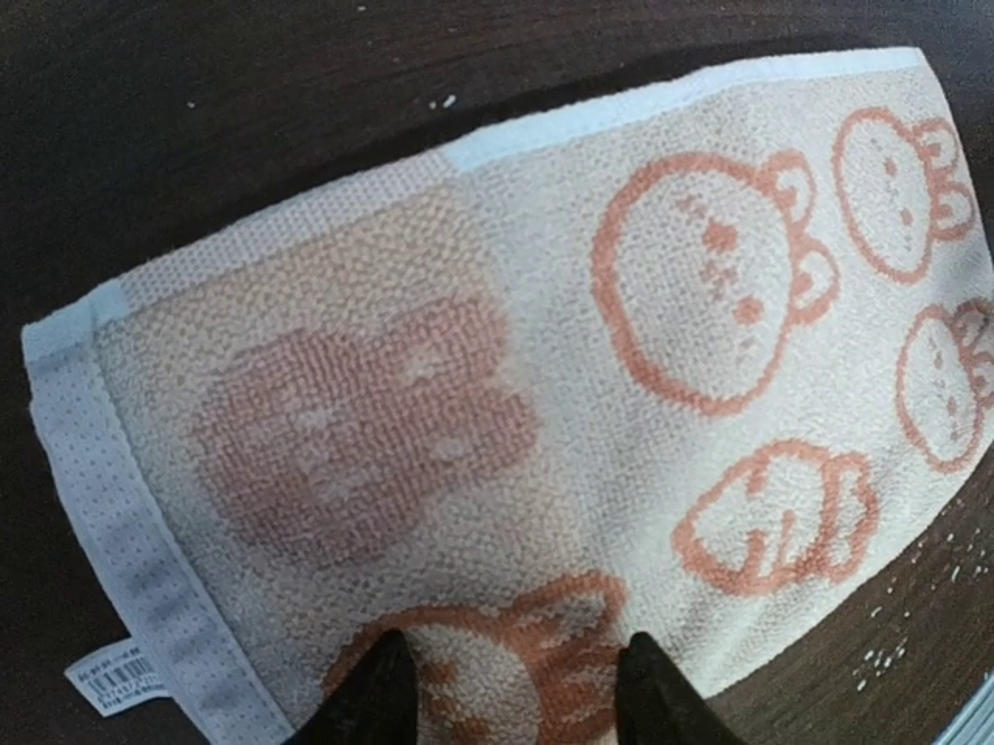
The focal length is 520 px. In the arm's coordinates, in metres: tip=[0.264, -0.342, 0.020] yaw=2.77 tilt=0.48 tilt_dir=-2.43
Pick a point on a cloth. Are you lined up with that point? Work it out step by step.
Cloth: pixel (564, 381)
Spot straight below the gripper: (515, 658)
Error right in the picture ≈ 0.008 m
Error up in the picture ≈ 0.055 m
Picture right, in the arm's axes = (cos(yaw), sin(yaw)) = (cos(2.77), sin(2.77)) = (-0.932, 0.363)
Picture up, in the arm's axes = (-sin(yaw), cos(yaw)) = (-0.363, -0.932)
Move = error right × picture right + error up × picture up = 0.008 × (-0.932, 0.363) + 0.055 × (-0.363, -0.932) = (-0.027, -0.048) m
New position = tip + move = (0.264, -0.342) + (-0.027, -0.048) = (0.237, -0.390) m
Length of the move = √((-0.027)² + (-0.048)²) = 0.055 m
Lined up (within 0.02 m)? 0.055 ≥ 0.02, so no
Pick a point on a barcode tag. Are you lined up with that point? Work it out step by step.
Barcode tag: pixel (115, 675)
Spot straight below the gripper: (515, 658)
Error right in the picture ≈ -0.091 m
Error up in the picture ≈ -0.013 m
Picture right, in the arm's axes = (cos(yaw), sin(yaw)) = (cos(2.77), sin(2.77)) = (-0.932, 0.363)
Picture up, in the arm's axes = (-sin(yaw), cos(yaw)) = (-0.363, -0.932)
Move = error right × picture right + error up × picture up = -0.091 × (-0.932, 0.363) + (-0.013) × (-0.363, -0.932) = (0.090, -0.021) m
New position = tip + move = (0.264, -0.342) + (0.090, -0.021) = (0.354, -0.363) m
Length of the move = √(0.090² + (-0.021)²) = 0.092 m
Lined up (within 0.02 m)? 0.092 ≥ 0.02, so no
